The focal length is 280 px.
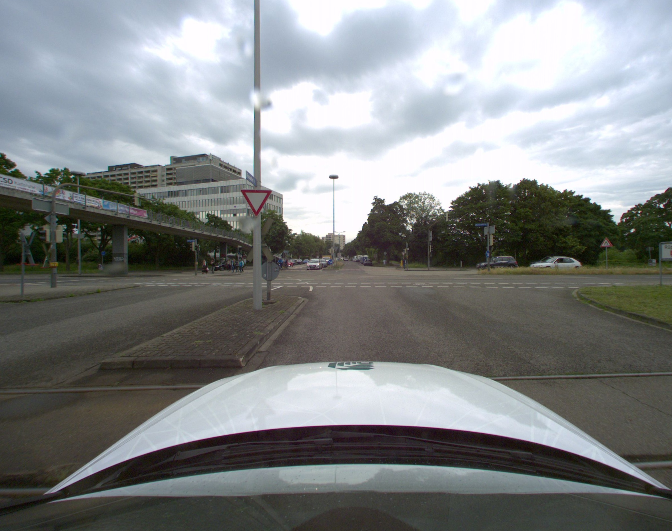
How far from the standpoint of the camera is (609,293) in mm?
8962

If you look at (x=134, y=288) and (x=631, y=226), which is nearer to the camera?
(x=134, y=288)

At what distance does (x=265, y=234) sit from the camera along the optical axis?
41.1 metres

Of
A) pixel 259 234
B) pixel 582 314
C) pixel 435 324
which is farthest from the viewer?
pixel 259 234

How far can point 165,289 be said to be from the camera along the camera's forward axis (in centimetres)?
1315

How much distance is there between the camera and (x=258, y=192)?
7615 mm

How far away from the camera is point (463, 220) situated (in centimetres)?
4367

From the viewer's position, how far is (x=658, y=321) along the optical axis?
18.3 feet

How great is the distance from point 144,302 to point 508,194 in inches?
1880

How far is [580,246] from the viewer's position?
37.8 metres

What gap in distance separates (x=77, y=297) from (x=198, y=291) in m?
4.23

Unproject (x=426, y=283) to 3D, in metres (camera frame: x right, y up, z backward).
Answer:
(4.56, -0.88, -13.66)

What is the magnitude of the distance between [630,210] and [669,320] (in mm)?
65823

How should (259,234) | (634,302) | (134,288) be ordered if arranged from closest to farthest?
1. (634,302)
2. (134,288)
3. (259,234)

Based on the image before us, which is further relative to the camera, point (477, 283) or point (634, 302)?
point (477, 283)

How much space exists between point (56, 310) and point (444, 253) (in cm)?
5095

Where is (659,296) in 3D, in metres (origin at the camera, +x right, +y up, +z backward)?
(10.11, -0.95, -8.26)

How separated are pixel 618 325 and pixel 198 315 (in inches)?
378

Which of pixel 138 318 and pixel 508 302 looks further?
pixel 508 302

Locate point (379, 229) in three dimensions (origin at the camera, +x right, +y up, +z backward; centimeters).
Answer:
(870, 712, -5470)

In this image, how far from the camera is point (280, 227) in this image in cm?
4144

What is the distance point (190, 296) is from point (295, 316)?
18.1 ft

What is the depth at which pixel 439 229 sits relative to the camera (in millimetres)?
49301
